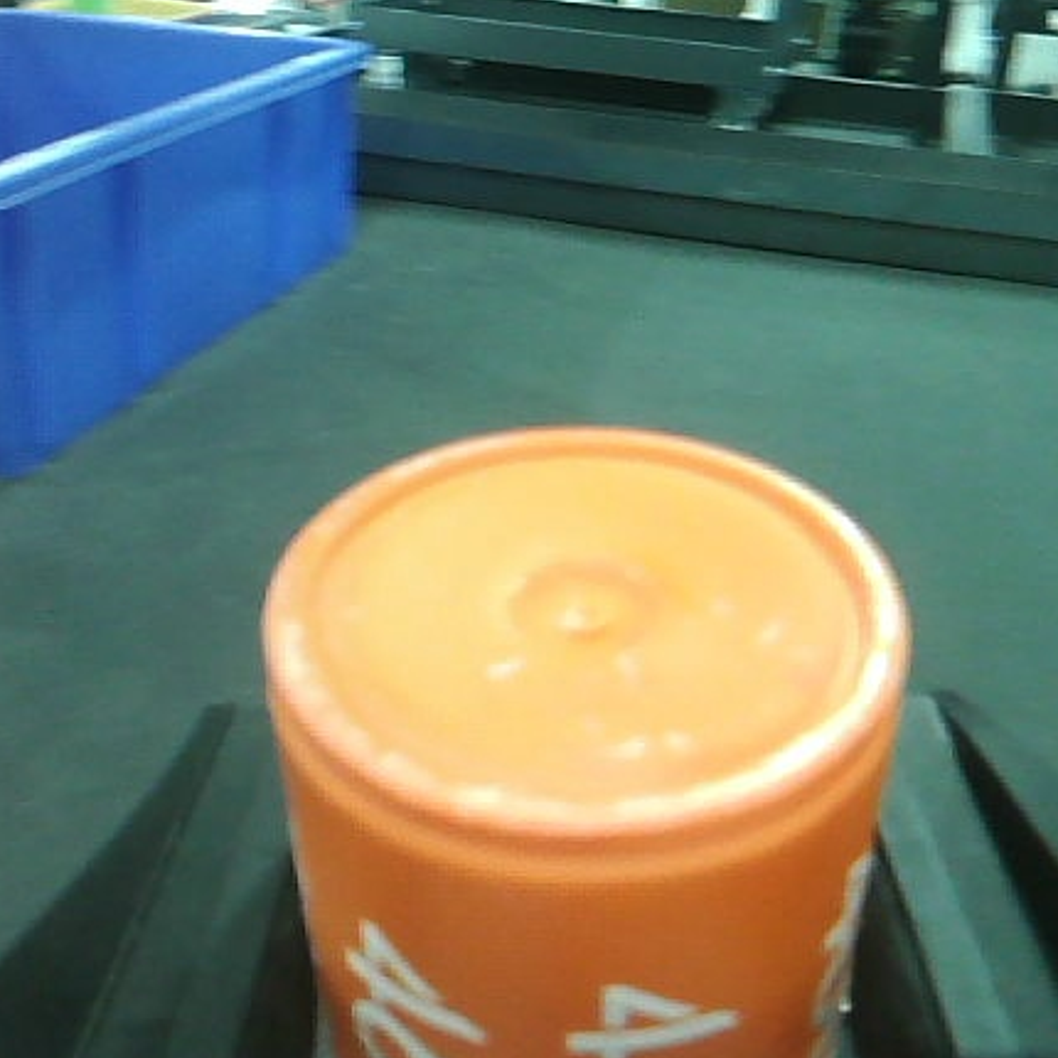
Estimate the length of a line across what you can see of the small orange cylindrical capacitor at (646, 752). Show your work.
Actual span ≈ 4.2 cm
Edge pixels: (281, 752), (891, 752)
Span in the image = 891 - 281 = 610 px
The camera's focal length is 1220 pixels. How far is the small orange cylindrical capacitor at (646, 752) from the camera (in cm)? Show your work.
Distance from the camera = focal length * actual span / span in the image = 1220 * 4.2 / 610 = 8.4 cm
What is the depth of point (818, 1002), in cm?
8.9
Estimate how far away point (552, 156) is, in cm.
116.9
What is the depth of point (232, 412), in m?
0.782
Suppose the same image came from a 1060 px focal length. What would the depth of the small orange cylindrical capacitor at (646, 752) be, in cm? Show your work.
Distance from the camera = focal length * actual span / span in the image = 1060 * 4.2 / 610 = 7.3 cm
